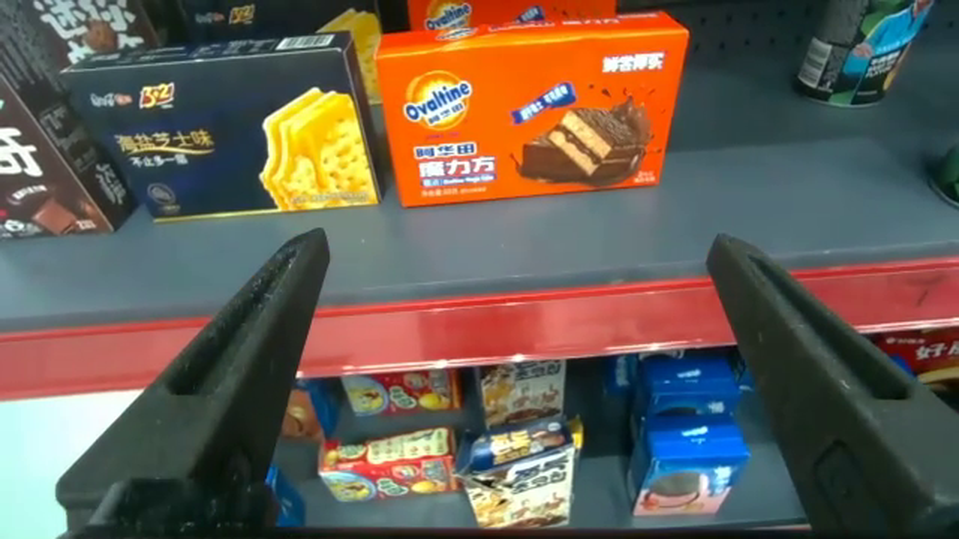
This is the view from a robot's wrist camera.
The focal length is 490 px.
Compute the real length of the dark biscuit box at x=225, y=128. No need to be exact. ~17cm
Is the width of the dark biscuit box at x=225, y=128 above 16cm? Reply YES or NO. NO
Guess how far the orange box at x=534, y=110 is from the lens. No need to be exact. ~29cm
Say the depth of the dark biscuit box at x=225, y=128. No need to be exact. ~29cm
